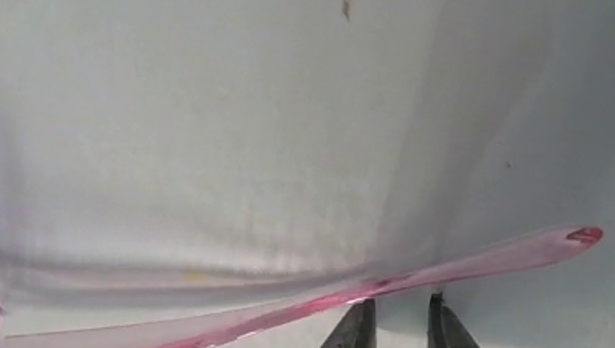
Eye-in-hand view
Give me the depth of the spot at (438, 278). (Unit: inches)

Around 5.7 inches.

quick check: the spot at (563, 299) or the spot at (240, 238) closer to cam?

Looks like the spot at (563, 299).

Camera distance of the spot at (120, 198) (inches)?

6.5 inches.

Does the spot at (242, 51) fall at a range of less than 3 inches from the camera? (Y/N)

N

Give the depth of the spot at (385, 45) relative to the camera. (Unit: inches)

I'd estimate 5.3 inches.

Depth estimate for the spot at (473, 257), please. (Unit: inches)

It's about 5.5 inches away.

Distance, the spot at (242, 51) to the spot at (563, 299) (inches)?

It's about 3.3 inches.

